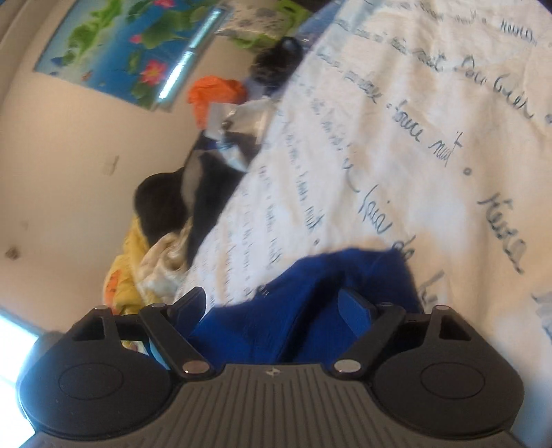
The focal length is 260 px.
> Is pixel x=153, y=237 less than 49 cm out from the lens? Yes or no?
No.
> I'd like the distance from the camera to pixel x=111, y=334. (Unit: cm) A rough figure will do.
6 cm.
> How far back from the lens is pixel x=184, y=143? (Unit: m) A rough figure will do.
1.92 m.
